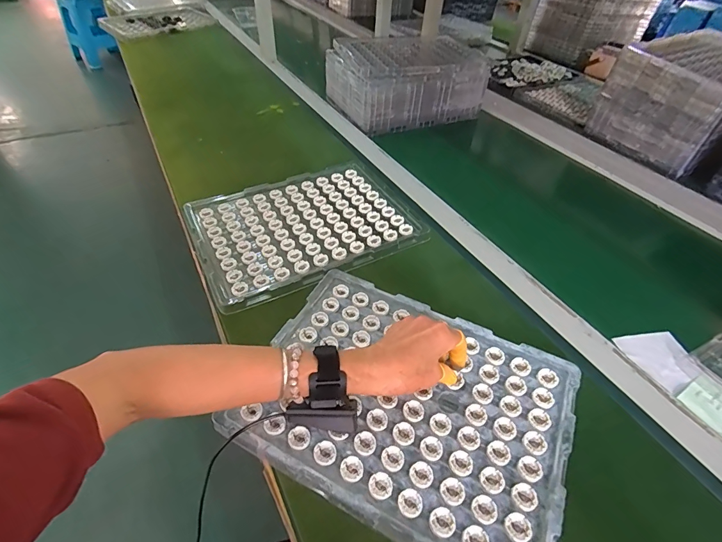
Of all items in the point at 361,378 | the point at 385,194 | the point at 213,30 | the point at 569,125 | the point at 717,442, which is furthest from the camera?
the point at 213,30

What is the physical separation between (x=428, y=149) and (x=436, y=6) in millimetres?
651

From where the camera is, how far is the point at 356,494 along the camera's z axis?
0.354 m

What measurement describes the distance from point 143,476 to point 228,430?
2.675 ft

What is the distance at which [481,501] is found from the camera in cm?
35.3

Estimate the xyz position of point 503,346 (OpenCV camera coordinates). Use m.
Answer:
(0.179, 0.094, 0.471)

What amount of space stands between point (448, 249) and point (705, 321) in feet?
1.377

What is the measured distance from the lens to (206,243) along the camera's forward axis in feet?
1.948

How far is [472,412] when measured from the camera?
0.413 meters

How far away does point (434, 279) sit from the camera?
22.70 inches

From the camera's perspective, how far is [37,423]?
0.239 meters

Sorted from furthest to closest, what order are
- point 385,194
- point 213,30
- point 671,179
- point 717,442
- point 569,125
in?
point 213,30, point 569,125, point 671,179, point 385,194, point 717,442

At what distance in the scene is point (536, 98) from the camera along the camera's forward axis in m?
1.115

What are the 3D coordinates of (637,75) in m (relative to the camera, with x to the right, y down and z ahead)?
(0.613, -0.434, 0.833)

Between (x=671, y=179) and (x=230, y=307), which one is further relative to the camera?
(x=671, y=179)

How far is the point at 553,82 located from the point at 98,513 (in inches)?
69.69

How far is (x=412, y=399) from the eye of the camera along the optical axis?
1.385 ft

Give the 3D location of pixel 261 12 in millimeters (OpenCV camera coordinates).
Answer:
(-315, -817, 1187)

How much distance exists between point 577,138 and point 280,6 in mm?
2052

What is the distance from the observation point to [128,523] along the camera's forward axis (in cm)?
92.5

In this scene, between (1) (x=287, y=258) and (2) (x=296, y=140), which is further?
(2) (x=296, y=140)

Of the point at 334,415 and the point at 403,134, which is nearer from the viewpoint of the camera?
the point at 334,415

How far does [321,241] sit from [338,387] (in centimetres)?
30.2
